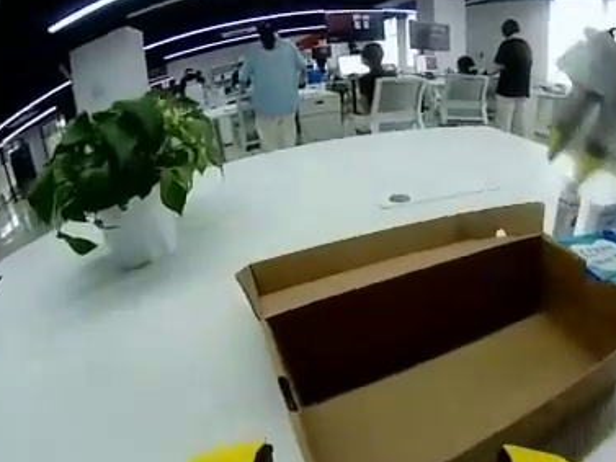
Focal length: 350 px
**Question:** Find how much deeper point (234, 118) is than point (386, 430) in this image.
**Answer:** ~114.8 inches

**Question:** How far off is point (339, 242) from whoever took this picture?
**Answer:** ~16.7 inches

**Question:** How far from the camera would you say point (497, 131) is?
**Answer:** ~44.7 inches

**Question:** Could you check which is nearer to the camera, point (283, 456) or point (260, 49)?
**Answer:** point (283, 456)

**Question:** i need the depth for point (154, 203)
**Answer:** ~21.5 inches

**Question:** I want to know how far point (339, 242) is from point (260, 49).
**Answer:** ~101.4 inches

